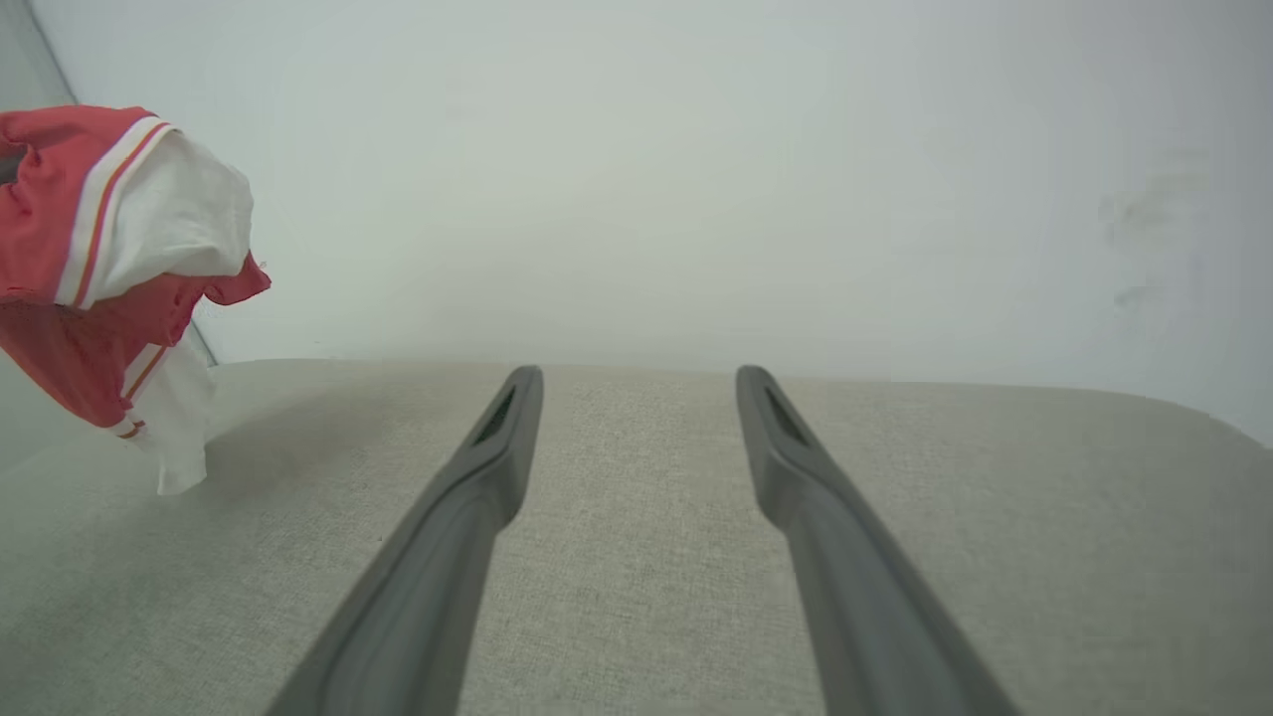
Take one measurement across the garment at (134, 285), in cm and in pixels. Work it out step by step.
Real size ≈ 21.5 cm
Edges: (134, 107), (134, 438)
Size in the image = 438 − 107 = 331 px
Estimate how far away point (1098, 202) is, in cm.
47.0
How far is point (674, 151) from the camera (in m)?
0.54
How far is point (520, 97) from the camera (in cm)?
55.6
